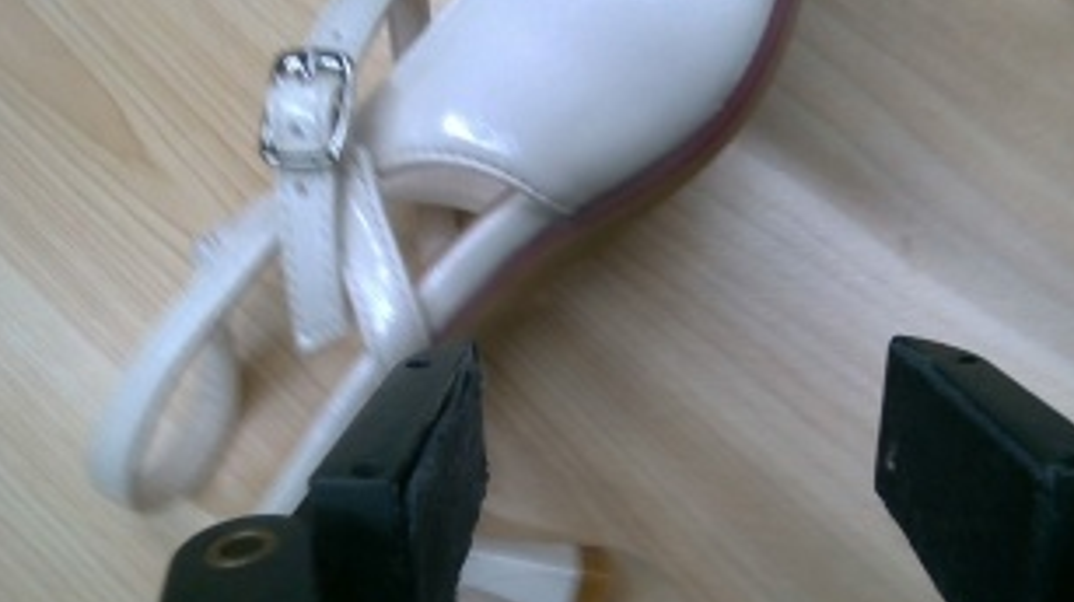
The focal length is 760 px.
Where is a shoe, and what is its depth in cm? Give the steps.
Location: (575, 89)
Opposite edges: (315, 36), (519, 280)
Size in the image = sqrt((519 - 315)**2 + (280 - 36)**2) = 318 px
Actual size ~ 4.8 cm
Depth = focal length * actual size / size in the image = 760 * 4.8 / 318 = 11.5 cm
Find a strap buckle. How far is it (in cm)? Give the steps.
Location: (309, 96)
Opposite edges: (298, 170), (318, 49)
Size in the image = sqrt((318 - 298)**2 + (170 - 49)**2) = 123 px
Actual size ~ 1.8 cm
Depth = focal length * actual size / size in the image = 760 * 1.8 / 123 = 11.1 cm
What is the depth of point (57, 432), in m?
0.17
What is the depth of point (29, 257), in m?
0.18
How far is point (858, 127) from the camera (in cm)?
18.4
